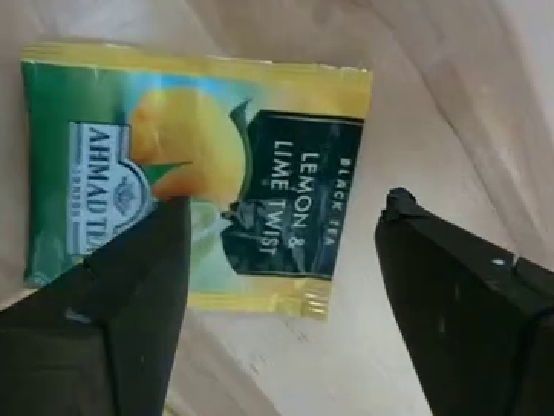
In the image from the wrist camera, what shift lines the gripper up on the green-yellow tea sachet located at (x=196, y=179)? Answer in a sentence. That's 0.9 inches left and 0.3 inches up.
